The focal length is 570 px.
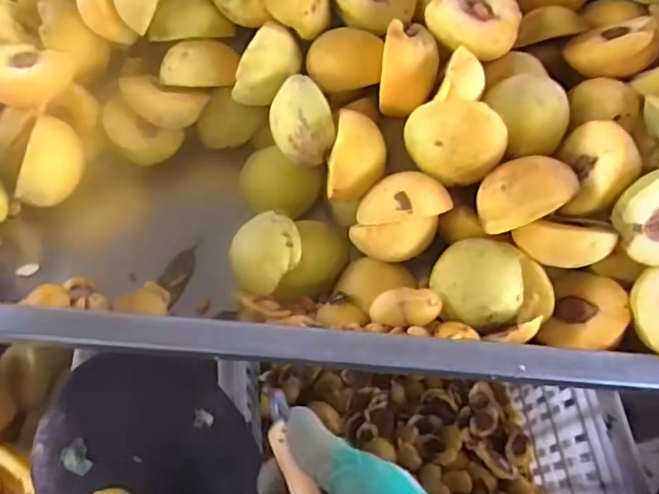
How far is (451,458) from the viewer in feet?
2.266

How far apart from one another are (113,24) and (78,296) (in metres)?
0.208

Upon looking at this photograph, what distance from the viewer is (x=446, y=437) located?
706 millimetres

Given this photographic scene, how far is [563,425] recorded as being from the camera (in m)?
0.611

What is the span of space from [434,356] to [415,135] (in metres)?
0.149

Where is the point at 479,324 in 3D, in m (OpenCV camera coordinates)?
(0.099, 0.051, 0.379)

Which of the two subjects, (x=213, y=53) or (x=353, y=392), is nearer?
(x=213, y=53)

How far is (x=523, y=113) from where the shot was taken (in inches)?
15.16

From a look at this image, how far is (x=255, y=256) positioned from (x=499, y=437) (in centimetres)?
45.6

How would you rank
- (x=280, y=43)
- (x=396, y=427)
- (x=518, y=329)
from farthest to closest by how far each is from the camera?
(x=396, y=427) > (x=280, y=43) > (x=518, y=329)

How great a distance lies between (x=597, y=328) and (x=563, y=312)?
29 millimetres

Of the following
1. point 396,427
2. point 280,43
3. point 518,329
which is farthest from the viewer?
point 396,427

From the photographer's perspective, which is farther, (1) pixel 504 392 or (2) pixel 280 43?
(1) pixel 504 392

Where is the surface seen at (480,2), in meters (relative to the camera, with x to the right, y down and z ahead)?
(0.111, -0.179, 0.415)

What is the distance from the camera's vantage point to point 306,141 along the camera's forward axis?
0.417 meters

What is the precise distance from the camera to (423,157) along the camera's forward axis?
0.385 m

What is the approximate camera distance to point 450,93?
1.267ft

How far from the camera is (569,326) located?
0.385 m

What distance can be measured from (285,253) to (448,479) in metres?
0.420

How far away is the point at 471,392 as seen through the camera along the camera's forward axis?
725mm

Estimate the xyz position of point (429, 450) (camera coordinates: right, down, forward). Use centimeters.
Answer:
(12.1, 24.7, 70.1)

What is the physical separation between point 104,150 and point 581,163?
0.375 meters

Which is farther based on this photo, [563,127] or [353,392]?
[353,392]
